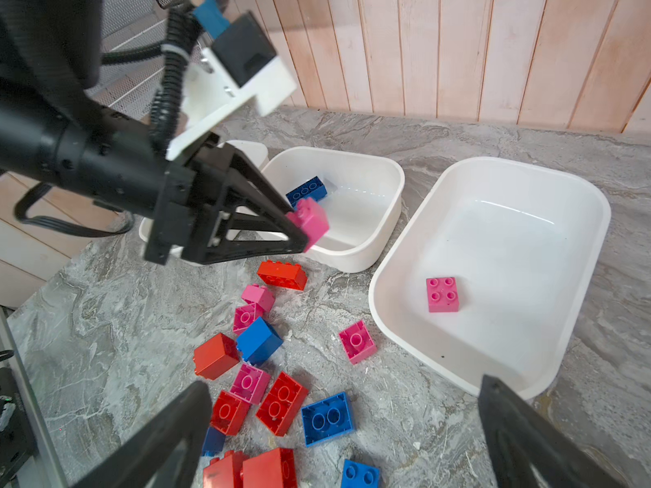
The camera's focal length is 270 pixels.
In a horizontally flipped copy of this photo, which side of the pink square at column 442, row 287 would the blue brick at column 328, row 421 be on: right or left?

right

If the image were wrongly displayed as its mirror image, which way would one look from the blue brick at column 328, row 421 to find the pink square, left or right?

left

